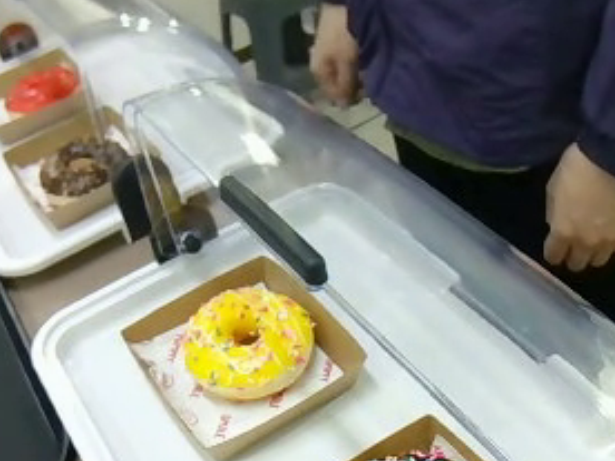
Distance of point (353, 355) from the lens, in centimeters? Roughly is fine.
Approximately 55cm
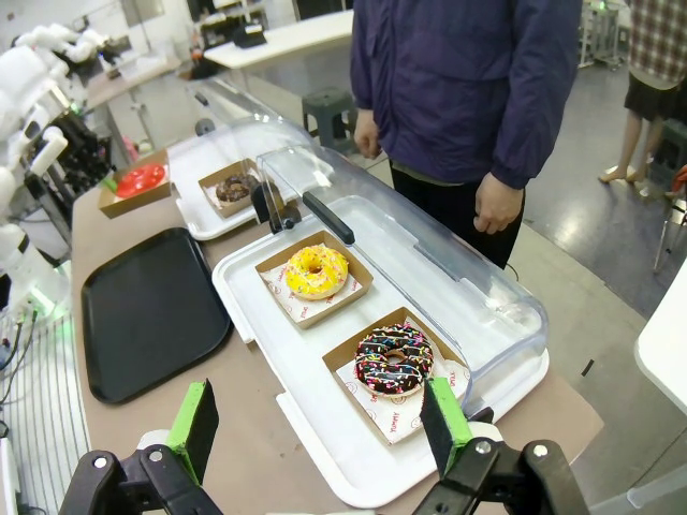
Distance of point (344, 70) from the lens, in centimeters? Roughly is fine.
Approximately 347cm
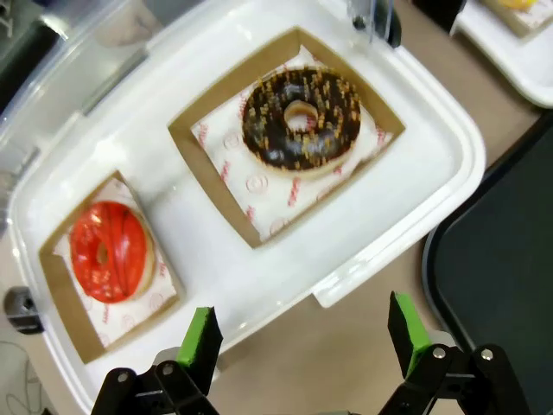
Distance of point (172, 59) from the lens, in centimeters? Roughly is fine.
Approximately 30cm
